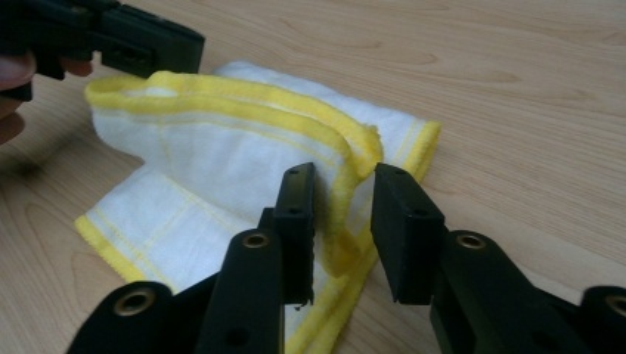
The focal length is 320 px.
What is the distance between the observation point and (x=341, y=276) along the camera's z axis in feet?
0.424

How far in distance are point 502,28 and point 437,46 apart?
0.155 ft

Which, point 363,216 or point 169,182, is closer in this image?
point 363,216

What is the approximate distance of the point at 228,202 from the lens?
13.3cm

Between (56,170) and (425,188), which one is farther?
(56,170)

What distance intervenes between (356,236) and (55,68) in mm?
166

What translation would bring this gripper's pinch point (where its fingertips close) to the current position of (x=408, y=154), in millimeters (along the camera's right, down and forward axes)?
(34, -17, 31)

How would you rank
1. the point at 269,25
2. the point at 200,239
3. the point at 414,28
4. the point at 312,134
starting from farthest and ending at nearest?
the point at 269,25
the point at 414,28
the point at 200,239
the point at 312,134

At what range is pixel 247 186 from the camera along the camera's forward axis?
0.120m

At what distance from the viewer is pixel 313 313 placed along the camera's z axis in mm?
123

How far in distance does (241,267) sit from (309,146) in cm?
4.6

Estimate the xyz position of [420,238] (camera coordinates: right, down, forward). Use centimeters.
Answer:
(2.4, 1.4, 7.1)

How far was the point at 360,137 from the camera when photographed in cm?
9.7

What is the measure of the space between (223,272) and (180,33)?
127 millimetres

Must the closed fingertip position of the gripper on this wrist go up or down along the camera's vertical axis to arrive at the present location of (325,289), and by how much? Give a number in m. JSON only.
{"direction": "down", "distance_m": 0.038}

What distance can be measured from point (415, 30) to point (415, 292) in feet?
0.712

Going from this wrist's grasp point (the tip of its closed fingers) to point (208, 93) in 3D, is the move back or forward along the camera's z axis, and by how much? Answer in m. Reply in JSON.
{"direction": "forward", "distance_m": 0.018}

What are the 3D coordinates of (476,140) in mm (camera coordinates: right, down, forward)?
(87, -19, 169)

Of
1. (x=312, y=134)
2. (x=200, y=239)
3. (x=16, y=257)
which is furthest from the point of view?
(x=16, y=257)

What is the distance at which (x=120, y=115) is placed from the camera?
0.137 meters

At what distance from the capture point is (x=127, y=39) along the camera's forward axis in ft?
0.462

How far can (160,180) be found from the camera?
0.554 feet

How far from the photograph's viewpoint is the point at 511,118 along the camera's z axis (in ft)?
0.571

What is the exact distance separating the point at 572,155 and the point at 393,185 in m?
0.127

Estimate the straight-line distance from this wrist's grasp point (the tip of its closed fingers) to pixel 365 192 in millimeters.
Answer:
26

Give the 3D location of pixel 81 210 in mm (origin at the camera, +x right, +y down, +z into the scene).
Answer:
(-134, 19, 185)

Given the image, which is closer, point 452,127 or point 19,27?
point 19,27
